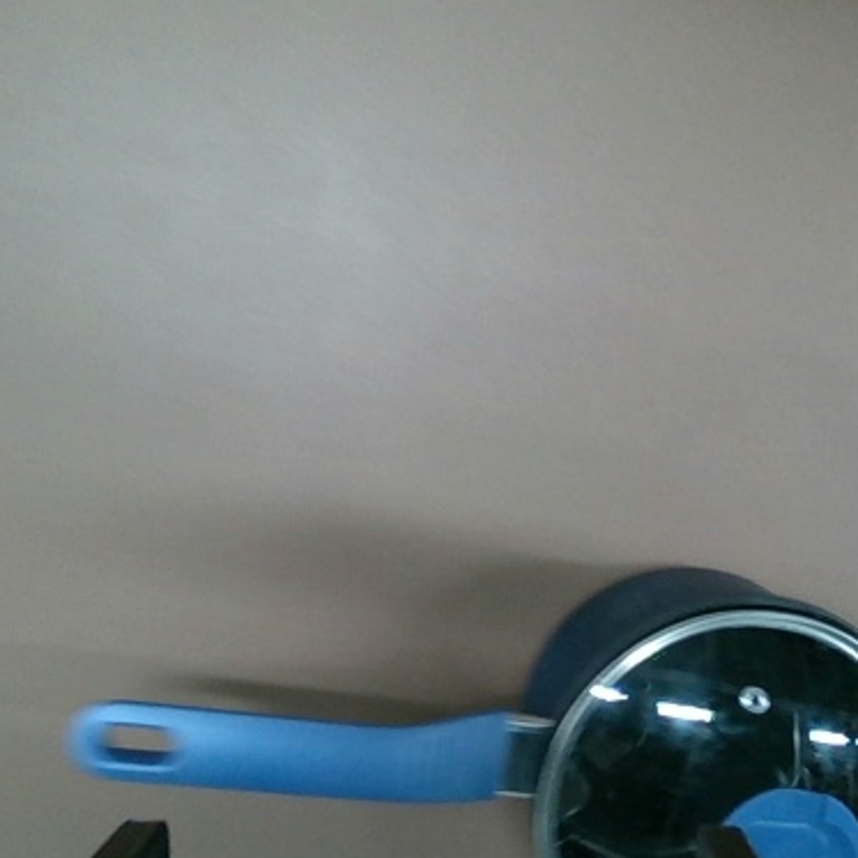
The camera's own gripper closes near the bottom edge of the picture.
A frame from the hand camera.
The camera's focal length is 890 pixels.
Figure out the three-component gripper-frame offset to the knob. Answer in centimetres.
11.6 cm right, 7.7 cm down and 14.8 cm forward.
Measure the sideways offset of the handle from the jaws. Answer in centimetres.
Around 6.3 cm left.
